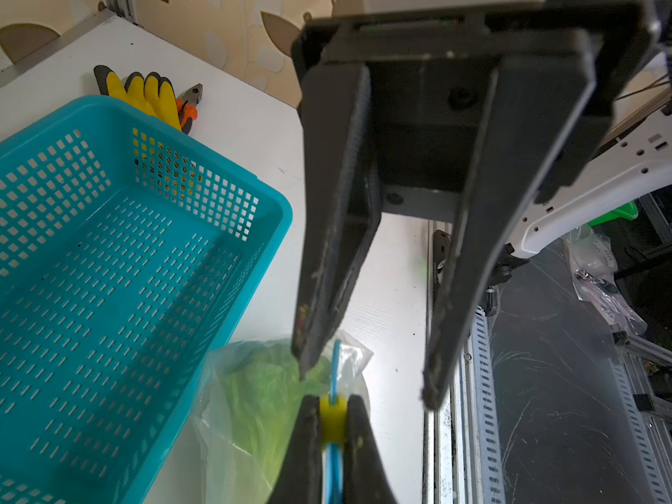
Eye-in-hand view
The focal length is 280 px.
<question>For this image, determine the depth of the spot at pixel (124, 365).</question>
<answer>30 centimetres</answer>
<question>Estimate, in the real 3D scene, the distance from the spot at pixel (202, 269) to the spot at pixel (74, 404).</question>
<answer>18 centimetres</answer>
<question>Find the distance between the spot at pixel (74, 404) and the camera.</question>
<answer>27 centimetres</answer>
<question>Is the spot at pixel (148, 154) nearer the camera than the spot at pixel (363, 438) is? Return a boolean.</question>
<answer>false</answer>
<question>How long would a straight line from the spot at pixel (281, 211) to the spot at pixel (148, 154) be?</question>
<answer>18 centimetres</answer>
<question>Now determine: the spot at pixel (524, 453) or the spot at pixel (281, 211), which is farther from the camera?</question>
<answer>the spot at pixel (524, 453)</answer>
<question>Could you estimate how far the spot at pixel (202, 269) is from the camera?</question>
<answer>38 centimetres</answer>
